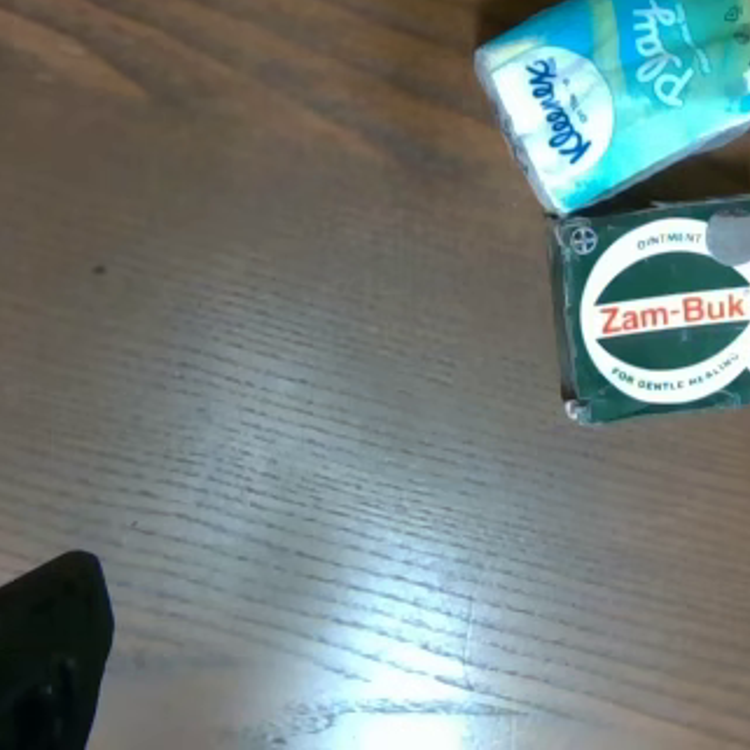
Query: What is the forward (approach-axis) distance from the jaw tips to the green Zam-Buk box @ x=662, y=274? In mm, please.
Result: 136 mm more.
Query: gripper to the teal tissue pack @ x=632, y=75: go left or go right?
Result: For the teal tissue pack @ x=632, y=75, it's right.
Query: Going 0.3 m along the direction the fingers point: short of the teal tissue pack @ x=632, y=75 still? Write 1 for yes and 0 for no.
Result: 0
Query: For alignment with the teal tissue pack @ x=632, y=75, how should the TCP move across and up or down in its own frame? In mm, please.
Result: It's 44 mm right and 44 mm up in the gripper's frame.
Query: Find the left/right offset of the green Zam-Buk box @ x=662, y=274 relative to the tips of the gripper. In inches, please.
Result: Best guess: 2.2 in right.
